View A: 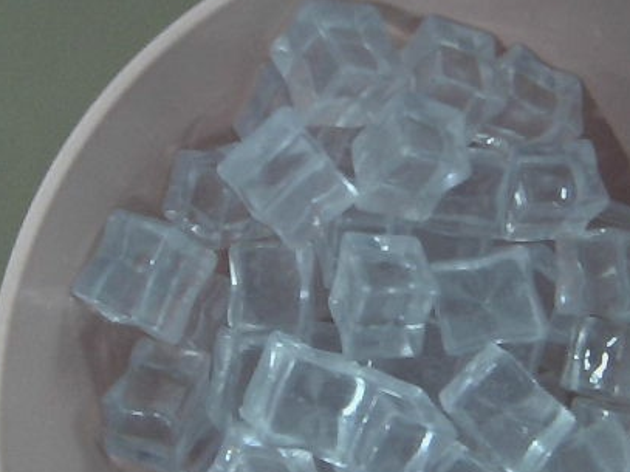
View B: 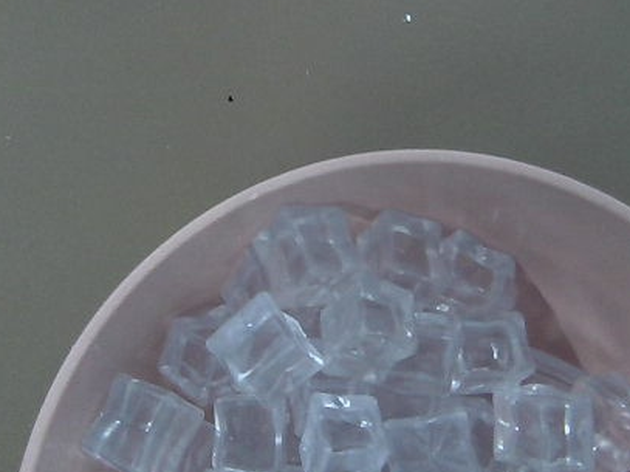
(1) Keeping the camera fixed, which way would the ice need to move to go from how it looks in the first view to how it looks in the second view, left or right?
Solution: right
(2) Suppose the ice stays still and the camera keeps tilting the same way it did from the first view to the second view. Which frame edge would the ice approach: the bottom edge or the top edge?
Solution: the bottom edge
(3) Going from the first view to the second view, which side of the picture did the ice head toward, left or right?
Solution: right
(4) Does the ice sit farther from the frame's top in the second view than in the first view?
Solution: yes
